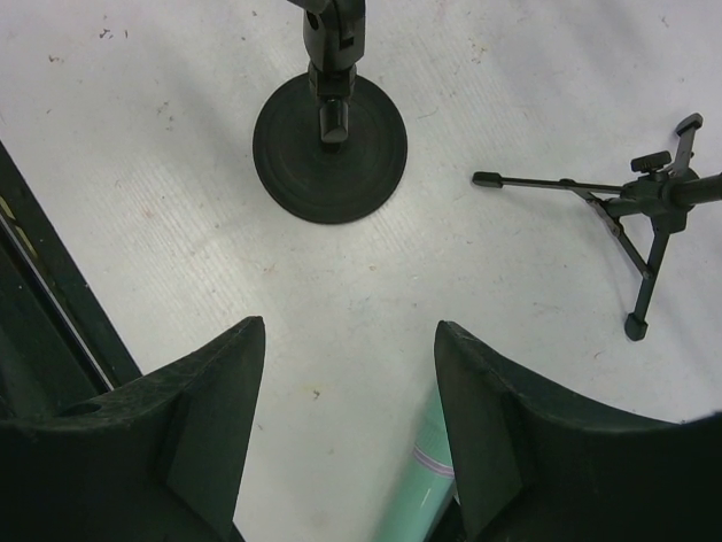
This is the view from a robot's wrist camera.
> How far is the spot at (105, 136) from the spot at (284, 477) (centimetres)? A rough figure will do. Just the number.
29
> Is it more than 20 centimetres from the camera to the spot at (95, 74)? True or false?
True
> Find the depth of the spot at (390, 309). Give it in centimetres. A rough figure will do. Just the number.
35
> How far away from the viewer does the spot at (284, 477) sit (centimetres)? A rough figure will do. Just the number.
35
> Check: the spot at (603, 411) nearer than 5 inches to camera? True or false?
True
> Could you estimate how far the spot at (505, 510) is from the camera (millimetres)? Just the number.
81
